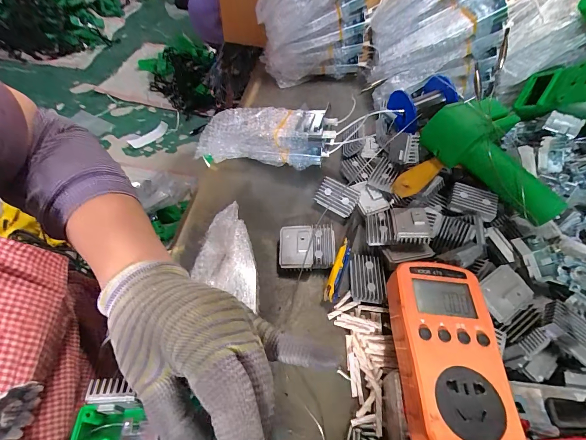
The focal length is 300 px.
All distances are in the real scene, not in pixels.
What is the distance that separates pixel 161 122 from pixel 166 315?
1566 millimetres

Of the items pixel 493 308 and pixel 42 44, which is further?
pixel 42 44

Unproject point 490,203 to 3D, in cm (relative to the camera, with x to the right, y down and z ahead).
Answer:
(20.7, -1.8, 31.2)

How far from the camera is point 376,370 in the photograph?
9.82 inches

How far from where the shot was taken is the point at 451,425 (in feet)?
0.58

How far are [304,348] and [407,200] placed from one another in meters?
0.23

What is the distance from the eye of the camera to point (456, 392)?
0.19 m

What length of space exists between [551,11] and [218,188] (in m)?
0.50

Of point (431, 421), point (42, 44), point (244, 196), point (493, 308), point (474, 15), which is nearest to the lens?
point (431, 421)

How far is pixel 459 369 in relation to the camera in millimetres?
196

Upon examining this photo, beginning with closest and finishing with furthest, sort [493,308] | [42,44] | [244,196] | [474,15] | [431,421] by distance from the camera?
[431,421], [493,308], [244,196], [474,15], [42,44]

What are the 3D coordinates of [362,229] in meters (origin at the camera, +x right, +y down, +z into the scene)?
(0.081, 0.010, 0.346)

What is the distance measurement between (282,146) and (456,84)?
0.30m

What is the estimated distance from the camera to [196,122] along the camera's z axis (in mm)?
1528

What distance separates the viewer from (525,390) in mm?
225

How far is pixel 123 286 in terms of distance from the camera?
0.20m

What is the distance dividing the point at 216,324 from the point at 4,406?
13.4 cm

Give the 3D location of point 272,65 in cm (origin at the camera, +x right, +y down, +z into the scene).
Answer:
(-3.4, -25.4, 49.0)

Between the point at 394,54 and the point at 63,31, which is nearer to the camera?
the point at 394,54

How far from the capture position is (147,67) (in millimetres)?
1574

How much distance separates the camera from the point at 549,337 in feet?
0.77

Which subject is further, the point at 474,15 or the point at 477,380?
the point at 474,15

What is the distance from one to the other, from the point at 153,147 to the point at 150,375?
1453 mm
